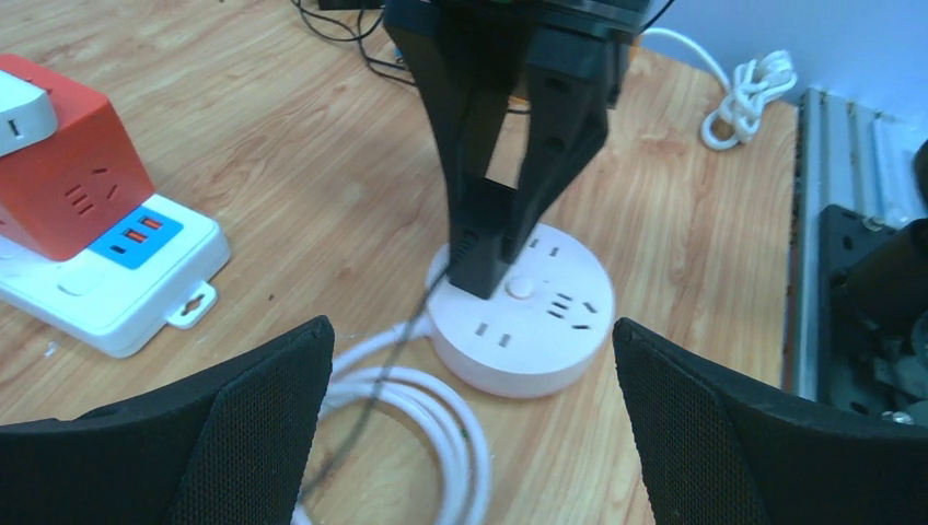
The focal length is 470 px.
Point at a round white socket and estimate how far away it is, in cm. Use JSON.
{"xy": [517, 341], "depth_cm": 23.4}
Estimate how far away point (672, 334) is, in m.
0.291
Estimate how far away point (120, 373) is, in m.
0.227
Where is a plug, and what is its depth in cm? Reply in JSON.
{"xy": [27, 112], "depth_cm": 18.0}
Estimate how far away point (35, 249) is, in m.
0.219
